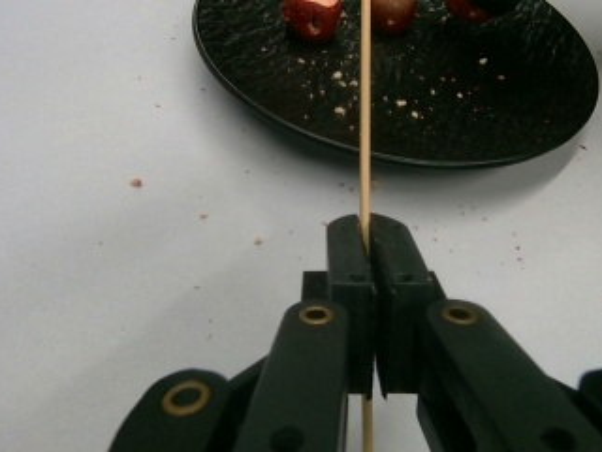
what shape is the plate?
round, with a thin rim
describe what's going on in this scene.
a dark robot gripper is holding a thin wooden stick upright in the view, over a white surface. beyond it is a black plate with a few reddish round pieces near the top edge of the photo. small crumbs are scattered on the plate and the surface around it.
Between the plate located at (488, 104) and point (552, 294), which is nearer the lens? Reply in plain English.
For point (552, 294) versus the plate located at (488, 104), closer to the camera is point (552, 294).
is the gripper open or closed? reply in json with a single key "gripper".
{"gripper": "closed"}
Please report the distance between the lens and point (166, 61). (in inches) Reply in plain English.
The z-distance from the camera to point (166, 61) is 8.5 inches.
